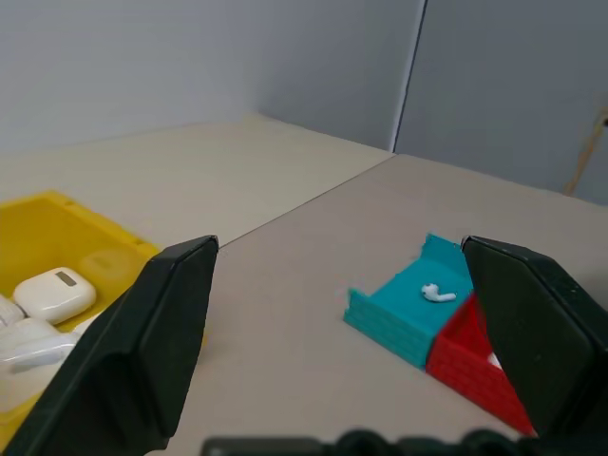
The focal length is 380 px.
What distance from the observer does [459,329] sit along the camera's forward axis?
0.969 ft

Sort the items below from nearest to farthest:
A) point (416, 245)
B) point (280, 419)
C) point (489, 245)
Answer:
1. point (489, 245)
2. point (280, 419)
3. point (416, 245)

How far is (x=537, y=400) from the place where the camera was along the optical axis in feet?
0.23

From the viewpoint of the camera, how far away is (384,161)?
2.326 ft

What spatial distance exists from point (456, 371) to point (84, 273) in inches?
10.93

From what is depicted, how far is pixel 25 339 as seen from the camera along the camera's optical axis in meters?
0.22

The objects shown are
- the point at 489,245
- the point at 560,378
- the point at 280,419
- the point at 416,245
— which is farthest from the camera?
the point at 416,245

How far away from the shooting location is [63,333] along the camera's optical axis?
0.24 m

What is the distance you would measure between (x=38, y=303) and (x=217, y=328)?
120mm

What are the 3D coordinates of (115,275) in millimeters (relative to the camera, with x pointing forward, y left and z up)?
(256, 131, -30)

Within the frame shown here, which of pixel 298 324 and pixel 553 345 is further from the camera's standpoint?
pixel 298 324

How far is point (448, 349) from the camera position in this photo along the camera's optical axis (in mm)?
245

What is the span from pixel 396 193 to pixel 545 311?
507 mm

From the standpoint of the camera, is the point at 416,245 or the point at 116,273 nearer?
the point at 116,273

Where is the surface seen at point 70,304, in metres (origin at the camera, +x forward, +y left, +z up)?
(0.251, 0.159, -0.050)

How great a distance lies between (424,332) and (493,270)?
0.18m

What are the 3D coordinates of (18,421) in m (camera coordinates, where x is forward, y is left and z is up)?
(0.152, 0.118, -0.078)

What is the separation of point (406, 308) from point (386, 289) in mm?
28

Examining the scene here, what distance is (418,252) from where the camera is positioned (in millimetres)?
407

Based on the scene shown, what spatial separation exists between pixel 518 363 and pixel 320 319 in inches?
8.89

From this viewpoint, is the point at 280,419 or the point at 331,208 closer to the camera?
the point at 280,419

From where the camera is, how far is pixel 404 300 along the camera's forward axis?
32.7 centimetres

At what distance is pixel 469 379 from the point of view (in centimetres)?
24.0
